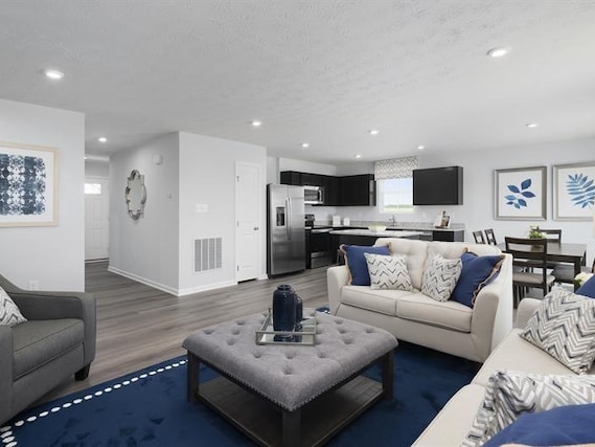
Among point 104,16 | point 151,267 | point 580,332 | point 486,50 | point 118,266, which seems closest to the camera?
point 580,332

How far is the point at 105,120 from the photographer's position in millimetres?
4294

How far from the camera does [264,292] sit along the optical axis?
513 centimetres

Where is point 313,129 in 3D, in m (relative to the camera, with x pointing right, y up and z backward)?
(0.22, 1.34, -4.78)

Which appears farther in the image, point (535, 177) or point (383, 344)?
point (535, 177)

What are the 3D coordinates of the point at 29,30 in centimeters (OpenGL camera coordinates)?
(-176, 126, -219)

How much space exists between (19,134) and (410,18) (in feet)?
13.1

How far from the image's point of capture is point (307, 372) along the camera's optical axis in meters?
1.68

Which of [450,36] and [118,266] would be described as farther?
[118,266]

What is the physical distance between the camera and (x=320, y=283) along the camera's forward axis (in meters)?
5.90

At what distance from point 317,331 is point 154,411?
1.13 m

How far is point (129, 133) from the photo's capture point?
5.00m

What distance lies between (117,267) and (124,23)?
5.59 meters

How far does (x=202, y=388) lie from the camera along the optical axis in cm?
223

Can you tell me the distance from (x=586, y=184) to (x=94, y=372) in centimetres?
696

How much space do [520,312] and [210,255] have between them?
13.6 ft

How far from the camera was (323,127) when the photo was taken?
467 cm

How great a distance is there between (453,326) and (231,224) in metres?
3.83

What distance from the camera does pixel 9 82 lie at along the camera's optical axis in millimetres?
3034

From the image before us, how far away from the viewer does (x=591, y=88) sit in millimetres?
3301

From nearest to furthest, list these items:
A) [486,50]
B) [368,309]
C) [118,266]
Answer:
1. [486,50]
2. [368,309]
3. [118,266]

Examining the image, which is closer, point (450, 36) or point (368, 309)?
point (450, 36)

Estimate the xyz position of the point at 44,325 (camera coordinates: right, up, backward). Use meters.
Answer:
(-1.70, -0.68, -2.24)
